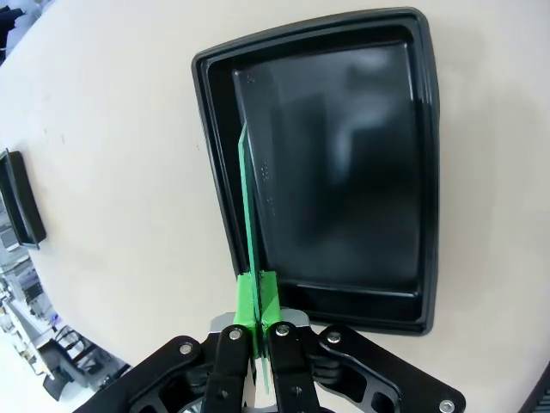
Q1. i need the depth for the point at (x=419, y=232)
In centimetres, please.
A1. Depth: 18.0 centimetres.

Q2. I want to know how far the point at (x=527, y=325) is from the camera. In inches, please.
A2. That's 6.5 inches.

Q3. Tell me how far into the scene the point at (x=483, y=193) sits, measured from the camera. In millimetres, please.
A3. I'd estimate 156 millimetres.

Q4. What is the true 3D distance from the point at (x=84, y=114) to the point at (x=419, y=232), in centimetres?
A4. Approximately 33.7 centimetres.

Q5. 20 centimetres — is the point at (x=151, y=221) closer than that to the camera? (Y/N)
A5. N

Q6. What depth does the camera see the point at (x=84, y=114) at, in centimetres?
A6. I'd estimate 28.3 centimetres.

